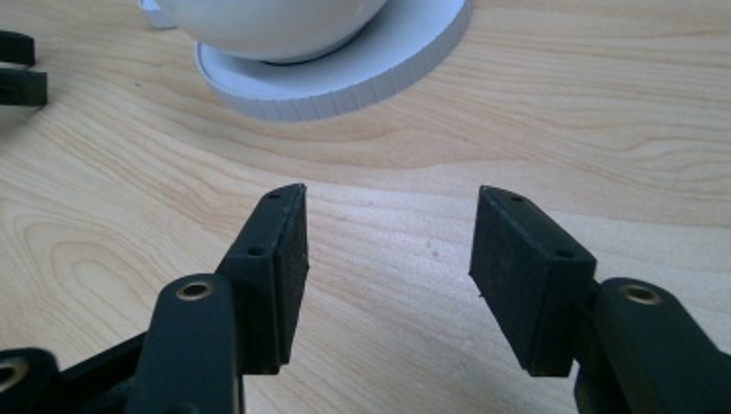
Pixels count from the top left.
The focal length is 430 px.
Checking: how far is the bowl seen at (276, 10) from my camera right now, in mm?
171 mm from the camera.
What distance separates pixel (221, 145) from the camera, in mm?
Approximately 222 mm.
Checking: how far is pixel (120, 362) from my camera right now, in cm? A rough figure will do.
About 7 cm from the camera.
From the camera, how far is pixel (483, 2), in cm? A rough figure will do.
I'd estimate 24 cm.
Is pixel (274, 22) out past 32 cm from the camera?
No
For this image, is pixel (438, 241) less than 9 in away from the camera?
Yes
